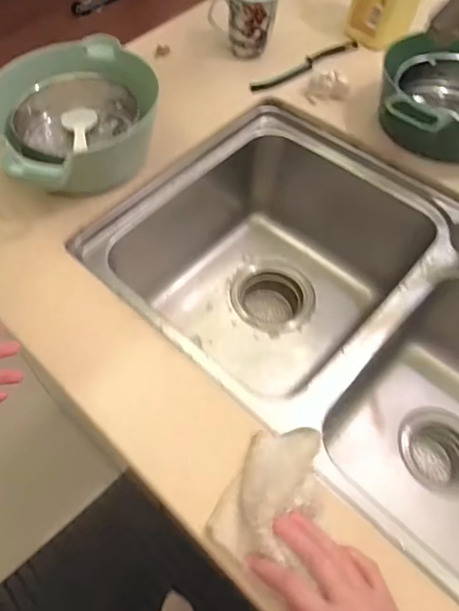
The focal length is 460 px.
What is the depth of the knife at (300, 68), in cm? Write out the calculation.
Opposite edges: (251, 91), (355, 41)
Actual size across the view ≈ 19.9 cm
Size in pixels = sqrt((355 - 251)^2 + (91 - 41)^2) = 115 px
Distance = focal length * actual size / size in pixels = 460 * 19.9 / 115 = 79.6 cm
